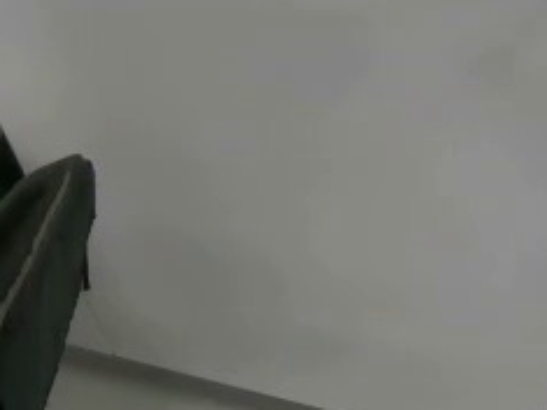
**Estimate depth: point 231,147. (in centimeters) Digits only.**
44.7

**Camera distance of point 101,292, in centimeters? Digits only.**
63.0

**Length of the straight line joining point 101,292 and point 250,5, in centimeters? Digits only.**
33.7

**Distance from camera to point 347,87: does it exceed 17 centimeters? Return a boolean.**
True

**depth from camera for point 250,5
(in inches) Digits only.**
14.4

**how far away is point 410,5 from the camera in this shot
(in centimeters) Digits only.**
33.5

